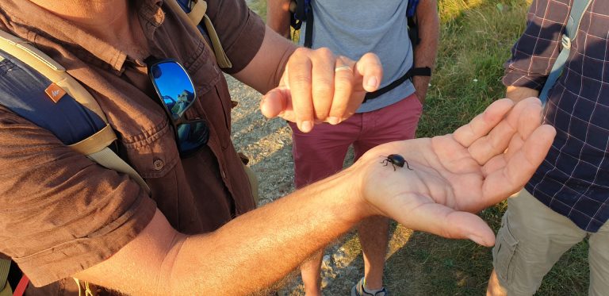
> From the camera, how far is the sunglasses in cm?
88.4cm
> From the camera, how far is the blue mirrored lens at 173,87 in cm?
87.7cm
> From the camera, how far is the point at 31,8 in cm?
78.9cm
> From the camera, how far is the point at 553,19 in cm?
119.1cm
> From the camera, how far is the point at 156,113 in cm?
86.0cm
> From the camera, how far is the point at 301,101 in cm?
84.9cm
